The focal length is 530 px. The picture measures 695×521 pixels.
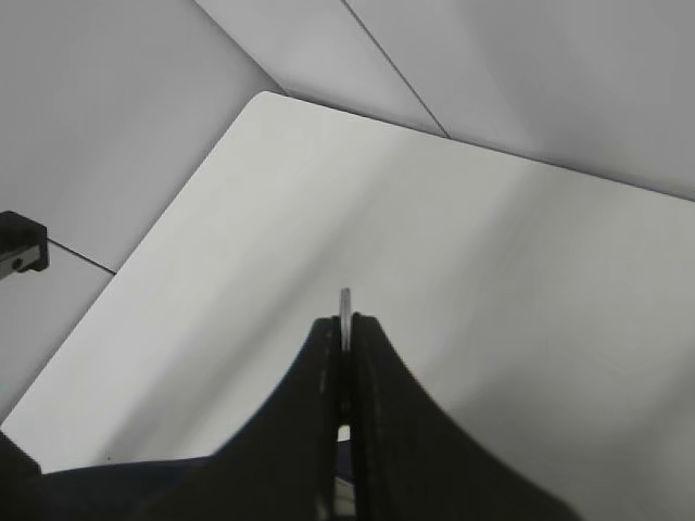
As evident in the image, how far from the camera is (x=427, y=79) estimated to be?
1.271 feet

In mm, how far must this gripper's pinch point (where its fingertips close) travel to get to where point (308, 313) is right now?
331

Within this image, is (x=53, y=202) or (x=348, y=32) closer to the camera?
(x=348, y=32)

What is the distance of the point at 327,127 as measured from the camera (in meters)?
0.593

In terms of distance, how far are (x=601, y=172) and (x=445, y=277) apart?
0.391 feet

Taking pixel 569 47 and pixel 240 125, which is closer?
pixel 569 47

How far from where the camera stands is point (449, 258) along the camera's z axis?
38.0 centimetres

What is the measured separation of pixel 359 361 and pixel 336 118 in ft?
1.708

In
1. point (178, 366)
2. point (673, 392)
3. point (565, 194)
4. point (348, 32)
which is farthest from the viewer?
point (178, 366)

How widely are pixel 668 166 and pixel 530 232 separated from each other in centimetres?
8.9

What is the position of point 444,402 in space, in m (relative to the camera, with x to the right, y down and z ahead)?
(0.057, 0.097, 0.321)

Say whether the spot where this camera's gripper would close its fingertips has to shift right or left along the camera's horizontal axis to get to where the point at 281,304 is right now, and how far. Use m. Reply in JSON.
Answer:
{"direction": "left", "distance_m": 0.060}

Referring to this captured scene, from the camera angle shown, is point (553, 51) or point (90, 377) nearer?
point (553, 51)

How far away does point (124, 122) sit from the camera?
70.1cm

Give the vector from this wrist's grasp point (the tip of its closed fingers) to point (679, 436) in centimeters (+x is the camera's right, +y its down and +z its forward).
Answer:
(14.7, 6.2, 11.7)

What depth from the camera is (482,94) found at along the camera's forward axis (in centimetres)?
35.0

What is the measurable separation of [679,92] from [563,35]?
5.6 centimetres

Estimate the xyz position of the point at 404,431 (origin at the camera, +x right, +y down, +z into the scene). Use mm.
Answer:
(8, 27, 75)

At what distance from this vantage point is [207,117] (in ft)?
2.492

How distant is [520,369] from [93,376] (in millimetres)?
541

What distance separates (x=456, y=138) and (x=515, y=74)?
0.147 metres

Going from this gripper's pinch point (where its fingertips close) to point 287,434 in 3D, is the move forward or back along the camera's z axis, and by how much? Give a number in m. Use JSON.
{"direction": "back", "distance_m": 0.047}

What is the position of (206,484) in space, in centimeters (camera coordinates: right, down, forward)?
(-1.7, 2.8, 6.2)

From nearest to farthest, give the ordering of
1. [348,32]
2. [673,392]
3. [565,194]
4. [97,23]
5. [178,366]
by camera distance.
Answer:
[673,392], [565,194], [348,32], [178,366], [97,23]

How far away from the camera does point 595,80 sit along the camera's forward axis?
258mm

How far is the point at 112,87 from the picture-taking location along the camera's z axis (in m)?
0.678

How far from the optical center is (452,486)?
0.200ft
